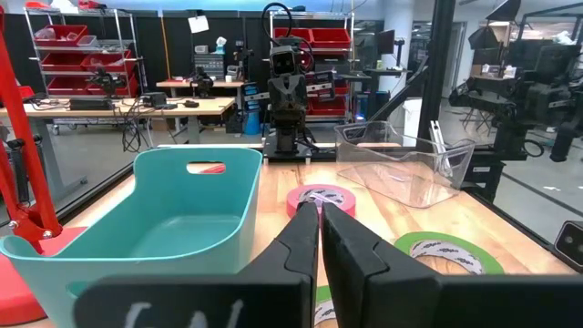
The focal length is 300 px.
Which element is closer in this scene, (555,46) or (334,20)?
(555,46)

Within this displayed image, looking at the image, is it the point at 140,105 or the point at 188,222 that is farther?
the point at 140,105

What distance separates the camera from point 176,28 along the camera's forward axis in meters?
4.426

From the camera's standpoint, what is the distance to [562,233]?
0.379 metres

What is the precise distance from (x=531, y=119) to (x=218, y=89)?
4310 millimetres

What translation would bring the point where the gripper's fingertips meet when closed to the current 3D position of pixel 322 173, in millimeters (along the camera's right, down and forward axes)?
(57, -4, 579)

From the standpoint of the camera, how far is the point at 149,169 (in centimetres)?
43.2

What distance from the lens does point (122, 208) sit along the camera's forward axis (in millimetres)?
365

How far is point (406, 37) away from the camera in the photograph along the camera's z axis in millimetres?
4173

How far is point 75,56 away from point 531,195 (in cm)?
577.8

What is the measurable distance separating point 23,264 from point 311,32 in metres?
4.731

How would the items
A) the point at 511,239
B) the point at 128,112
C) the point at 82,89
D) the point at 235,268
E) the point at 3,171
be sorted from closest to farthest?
the point at 235,268 → the point at 3,171 → the point at 511,239 → the point at 128,112 → the point at 82,89

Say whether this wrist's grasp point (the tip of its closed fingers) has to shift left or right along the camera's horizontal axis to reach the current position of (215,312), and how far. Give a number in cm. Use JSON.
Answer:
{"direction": "left", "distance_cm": 1.9}

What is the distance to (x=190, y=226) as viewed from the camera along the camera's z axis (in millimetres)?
455

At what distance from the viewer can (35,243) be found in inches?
12.88

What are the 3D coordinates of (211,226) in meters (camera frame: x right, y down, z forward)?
(-0.127, 0.092, 0.456)

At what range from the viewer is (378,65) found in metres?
3.943

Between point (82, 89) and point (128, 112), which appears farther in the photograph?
point (82, 89)

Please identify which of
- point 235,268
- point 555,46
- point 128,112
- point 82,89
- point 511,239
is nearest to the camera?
point 235,268

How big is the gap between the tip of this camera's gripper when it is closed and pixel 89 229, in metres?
0.309

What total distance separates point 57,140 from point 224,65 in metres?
2.572

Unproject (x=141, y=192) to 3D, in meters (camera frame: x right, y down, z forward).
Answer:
(-0.213, 0.036, 0.411)

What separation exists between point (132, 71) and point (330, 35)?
9.706ft

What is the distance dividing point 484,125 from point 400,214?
63.3 cm

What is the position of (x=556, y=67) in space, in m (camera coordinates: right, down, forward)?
(0.578, -0.219, 0.644)

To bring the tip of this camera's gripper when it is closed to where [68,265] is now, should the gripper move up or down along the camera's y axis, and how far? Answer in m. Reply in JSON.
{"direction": "down", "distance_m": 0.048}

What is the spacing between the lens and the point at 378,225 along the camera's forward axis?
1.540 feet
